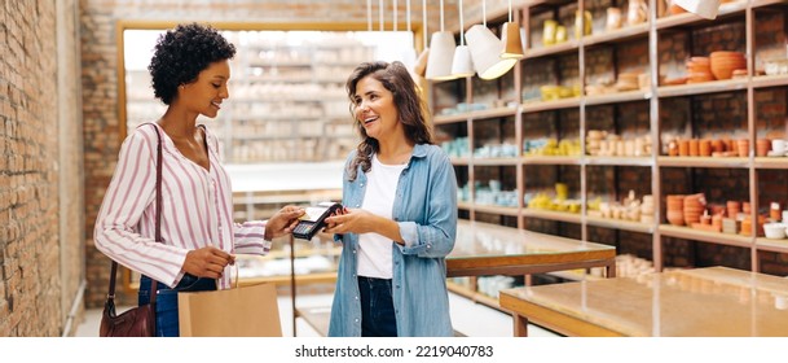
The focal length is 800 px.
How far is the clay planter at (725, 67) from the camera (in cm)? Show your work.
Edge pixels: (709, 65), (746, 65)
Real span ≈ 22.4 cm
Span in the image = 746 − 709 = 37 px
Distance = focal length × real span ÷ span in the image = 800 × 22.4 ÷ 37 = 484.3 cm
